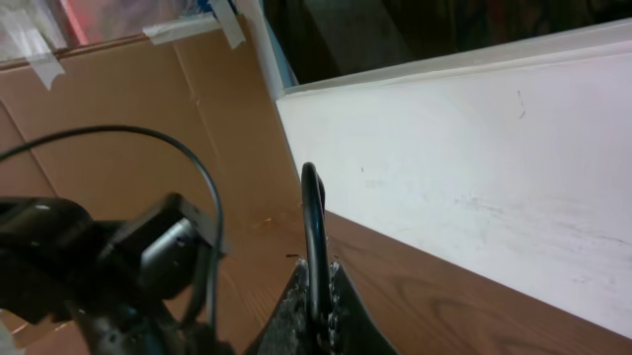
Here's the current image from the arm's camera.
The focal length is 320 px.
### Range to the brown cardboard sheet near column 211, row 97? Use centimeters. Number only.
89.2

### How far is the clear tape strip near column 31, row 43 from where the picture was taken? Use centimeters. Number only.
69.6

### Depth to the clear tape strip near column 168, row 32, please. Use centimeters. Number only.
81.9

